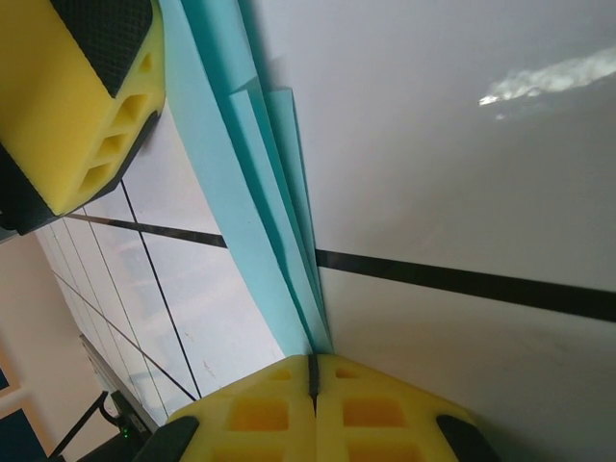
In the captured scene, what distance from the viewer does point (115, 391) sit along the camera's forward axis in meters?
0.49

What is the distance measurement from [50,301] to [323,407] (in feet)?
2.24

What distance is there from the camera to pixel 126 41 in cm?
7.8

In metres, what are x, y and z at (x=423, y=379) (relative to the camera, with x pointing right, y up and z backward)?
(0.022, -0.027, -0.070)

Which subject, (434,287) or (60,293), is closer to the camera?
(434,287)

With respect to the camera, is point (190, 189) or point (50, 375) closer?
point (190, 189)

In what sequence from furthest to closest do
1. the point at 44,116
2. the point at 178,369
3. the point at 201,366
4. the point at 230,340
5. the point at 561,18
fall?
the point at 178,369
the point at 201,366
the point at 230,340
the point at 44,116
the point at 561,18

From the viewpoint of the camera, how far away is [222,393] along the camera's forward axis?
71 mm

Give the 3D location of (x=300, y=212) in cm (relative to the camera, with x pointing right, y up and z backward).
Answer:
(-0.1, 0.5, -7.8)

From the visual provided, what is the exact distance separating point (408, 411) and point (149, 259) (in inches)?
5.55

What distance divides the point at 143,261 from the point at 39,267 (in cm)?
53.0

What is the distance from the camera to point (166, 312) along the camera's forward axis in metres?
0.18

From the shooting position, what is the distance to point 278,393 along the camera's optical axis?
0.233 feet

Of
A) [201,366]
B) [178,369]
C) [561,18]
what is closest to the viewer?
[561,18]

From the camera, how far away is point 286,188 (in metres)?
0.08

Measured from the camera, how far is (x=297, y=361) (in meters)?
0.08

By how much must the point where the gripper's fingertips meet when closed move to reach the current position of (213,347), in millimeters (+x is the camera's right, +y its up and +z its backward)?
(-40, -11, -59)

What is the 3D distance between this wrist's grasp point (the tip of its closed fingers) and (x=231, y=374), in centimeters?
6.7

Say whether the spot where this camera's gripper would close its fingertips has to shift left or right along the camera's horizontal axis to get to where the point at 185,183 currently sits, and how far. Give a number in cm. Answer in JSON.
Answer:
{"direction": "left", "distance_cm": 3.9}

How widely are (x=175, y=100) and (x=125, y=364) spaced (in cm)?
34.1

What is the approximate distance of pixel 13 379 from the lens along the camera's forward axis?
586mm

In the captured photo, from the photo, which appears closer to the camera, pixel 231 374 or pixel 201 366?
pixel 231 374

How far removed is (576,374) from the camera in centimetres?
4.9

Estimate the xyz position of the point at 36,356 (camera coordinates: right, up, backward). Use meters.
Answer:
(-0.433, -0.194, -0.599)

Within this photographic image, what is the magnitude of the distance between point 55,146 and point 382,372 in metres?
0.09

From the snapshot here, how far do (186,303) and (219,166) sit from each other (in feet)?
0.28

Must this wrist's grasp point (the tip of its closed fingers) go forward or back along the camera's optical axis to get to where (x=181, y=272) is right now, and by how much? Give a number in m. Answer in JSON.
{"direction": "forward", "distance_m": 0.054}
